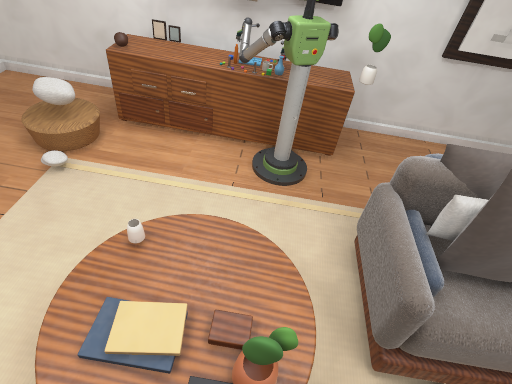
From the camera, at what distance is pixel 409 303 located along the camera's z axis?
1443 millimetres

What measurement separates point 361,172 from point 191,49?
2091 millimetres

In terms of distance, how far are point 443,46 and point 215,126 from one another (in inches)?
96.08

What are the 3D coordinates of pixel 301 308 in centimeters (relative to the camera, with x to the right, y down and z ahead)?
(22.5, 57.7, 158.3)

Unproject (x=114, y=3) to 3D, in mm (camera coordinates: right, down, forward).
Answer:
(-1469, -1957, 3320)

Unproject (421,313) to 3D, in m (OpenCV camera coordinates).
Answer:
(0.736, 0.540, 1.422)

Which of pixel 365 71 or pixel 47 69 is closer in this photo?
pixel 365 71

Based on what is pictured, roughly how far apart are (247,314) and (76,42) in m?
3.704

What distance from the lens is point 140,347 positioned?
1.303 meters

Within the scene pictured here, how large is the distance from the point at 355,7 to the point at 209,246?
2744 mm

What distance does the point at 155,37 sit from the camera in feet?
10.578

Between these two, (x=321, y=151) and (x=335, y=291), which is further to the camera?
(x=321, y=151)

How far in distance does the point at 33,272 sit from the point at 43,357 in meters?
0.930

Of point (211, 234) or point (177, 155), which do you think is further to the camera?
point (177, 155)

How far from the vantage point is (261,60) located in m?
3.099

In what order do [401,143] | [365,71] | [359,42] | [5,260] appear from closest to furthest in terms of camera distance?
[5,260]
[365,71]
[359,42]
[401,143]

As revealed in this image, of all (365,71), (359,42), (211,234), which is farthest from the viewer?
(359,42)

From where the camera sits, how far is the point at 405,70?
11.221 ft

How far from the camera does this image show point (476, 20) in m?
2.967

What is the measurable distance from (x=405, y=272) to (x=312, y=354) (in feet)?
1.933

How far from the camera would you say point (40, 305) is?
187.9 centimetres

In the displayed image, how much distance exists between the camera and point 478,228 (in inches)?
59.38

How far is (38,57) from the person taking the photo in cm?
381.8
